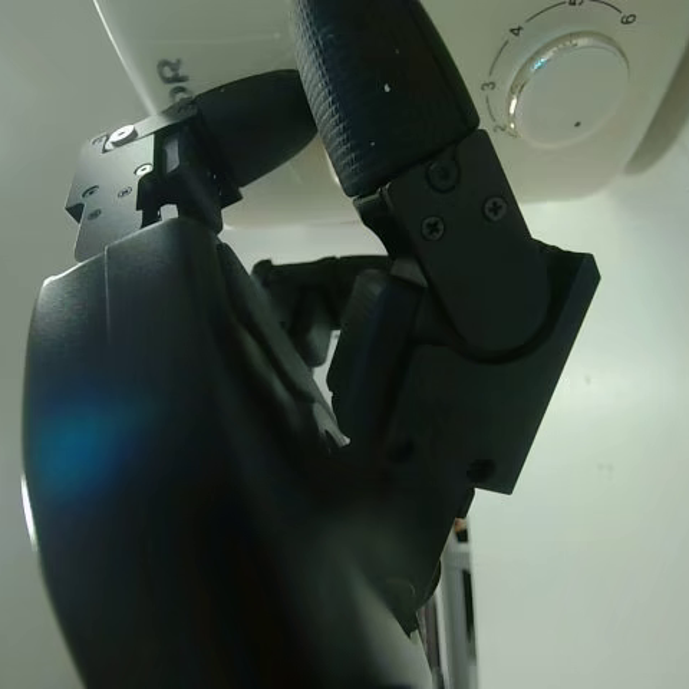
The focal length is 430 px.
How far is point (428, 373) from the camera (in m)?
0.075
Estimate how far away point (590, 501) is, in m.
0.224
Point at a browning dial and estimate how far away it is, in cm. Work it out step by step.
Location: (567, 91)
Edges: (522, 67), (613, 113)
Apparent size = sqrt((613 - 522)**2 + (113 - 67)**2) = 102 px
True size ~ 2.9 cm
Depth = focal length * true size / apparent size = 430 * 2.9 / 102 = 12.2 cm
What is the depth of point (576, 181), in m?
0.156
